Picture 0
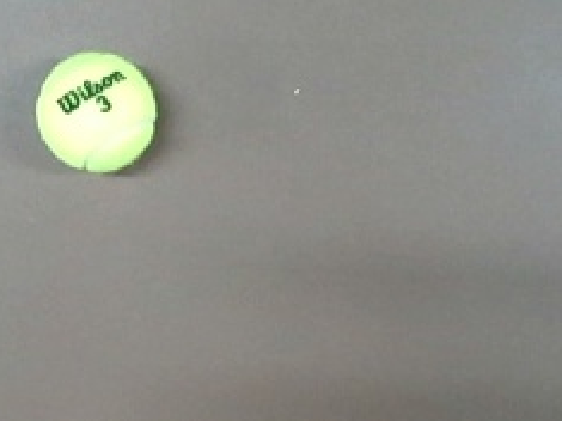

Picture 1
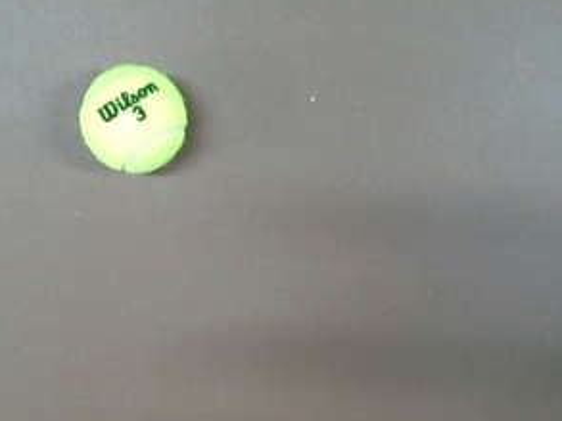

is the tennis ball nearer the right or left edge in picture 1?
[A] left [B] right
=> [A] left
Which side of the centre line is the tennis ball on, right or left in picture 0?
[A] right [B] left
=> [B] left
